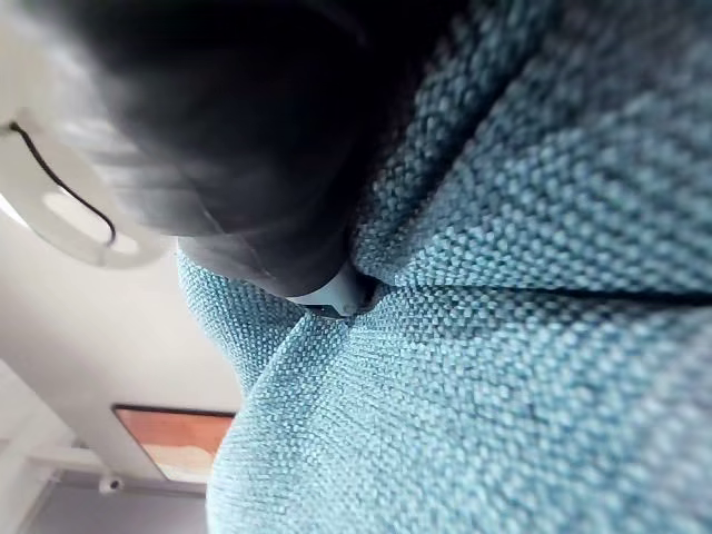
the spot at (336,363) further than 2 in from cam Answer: Yes.
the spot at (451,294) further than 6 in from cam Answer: No.
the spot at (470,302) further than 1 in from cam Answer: Yes.
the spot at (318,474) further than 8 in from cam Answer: No.
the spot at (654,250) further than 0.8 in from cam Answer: Yes.
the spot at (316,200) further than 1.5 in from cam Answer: Yes.
